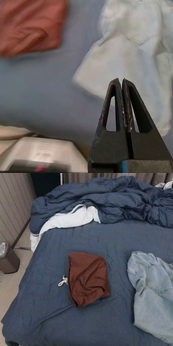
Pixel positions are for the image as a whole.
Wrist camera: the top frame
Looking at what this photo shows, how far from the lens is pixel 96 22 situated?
555 millimetres

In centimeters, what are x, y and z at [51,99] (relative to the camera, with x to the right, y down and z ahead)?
(-10.0, 3.7, 46.6)

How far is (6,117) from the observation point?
49.9 cm

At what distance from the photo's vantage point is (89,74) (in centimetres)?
42.2

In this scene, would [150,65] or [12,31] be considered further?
[12,31]

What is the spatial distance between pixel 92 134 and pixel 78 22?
39.2cm

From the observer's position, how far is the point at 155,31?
0.416m

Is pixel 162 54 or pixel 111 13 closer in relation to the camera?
pixel 162 54

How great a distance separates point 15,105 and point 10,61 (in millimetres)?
147

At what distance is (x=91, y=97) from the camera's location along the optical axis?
444 millimetres

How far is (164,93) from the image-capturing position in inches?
13.68

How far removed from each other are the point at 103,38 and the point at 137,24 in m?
0.117

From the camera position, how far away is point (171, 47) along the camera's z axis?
39.9cm

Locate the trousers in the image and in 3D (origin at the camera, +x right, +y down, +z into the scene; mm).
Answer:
(157,60), at (187, -69, 385)

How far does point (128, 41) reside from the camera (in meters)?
0.449

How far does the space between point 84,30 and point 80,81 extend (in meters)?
0.224

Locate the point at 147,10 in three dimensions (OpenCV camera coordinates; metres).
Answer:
(0.191, -0.241, 0.462)
